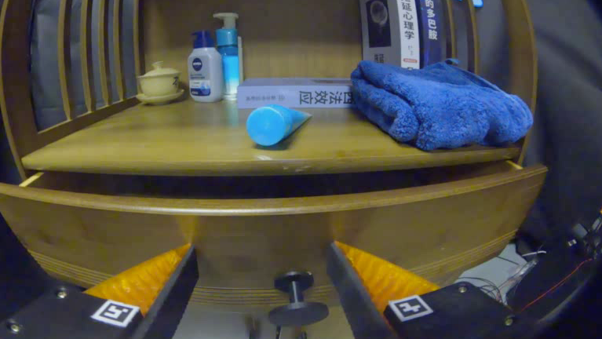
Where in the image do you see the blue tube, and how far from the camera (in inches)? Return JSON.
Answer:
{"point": [275, 122], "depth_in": 7.0}
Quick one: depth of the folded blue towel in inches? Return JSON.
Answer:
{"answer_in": 6.8}
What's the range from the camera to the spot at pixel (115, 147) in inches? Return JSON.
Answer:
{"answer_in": 7.2}
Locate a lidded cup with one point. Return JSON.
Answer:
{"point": [159, 81]}
